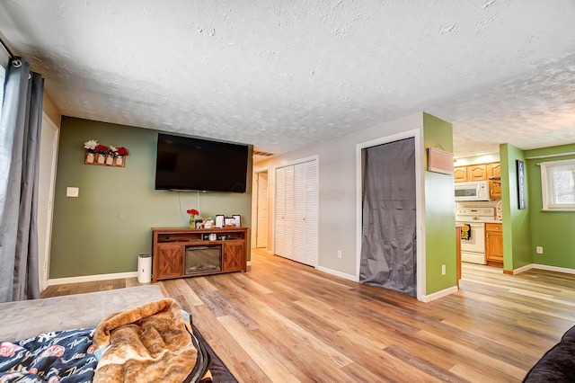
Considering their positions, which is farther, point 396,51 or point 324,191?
point 324,191

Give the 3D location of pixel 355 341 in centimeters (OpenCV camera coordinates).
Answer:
(57, 125, 224)

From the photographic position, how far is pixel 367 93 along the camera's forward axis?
2824mm

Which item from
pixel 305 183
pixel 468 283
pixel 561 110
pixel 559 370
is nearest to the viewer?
pixel 559 370

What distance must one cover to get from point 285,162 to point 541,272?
5205mm

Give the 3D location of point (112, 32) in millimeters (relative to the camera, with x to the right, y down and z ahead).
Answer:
(-1246, -1131, 1909)

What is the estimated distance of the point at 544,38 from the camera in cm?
189

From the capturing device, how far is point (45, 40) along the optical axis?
2021 millimetres

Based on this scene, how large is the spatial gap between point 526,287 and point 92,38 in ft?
19.3

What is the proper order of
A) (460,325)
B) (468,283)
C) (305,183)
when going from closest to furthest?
(460,325), (468,283), (305,183)

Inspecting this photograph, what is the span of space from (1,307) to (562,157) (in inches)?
303

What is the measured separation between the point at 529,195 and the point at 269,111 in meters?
5.56

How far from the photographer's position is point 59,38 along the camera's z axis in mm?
1987

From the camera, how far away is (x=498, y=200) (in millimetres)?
5770

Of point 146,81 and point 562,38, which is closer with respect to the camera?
point 562,38

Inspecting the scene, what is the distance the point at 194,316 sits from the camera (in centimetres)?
268

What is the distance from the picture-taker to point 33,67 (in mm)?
2426

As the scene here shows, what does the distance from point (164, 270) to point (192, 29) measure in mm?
3330

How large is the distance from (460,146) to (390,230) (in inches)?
107

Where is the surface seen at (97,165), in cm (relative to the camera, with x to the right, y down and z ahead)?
(-280, -38, 395)

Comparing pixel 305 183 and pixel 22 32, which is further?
pixel 305 183

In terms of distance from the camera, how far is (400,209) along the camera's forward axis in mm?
3580

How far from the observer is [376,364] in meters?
1.91
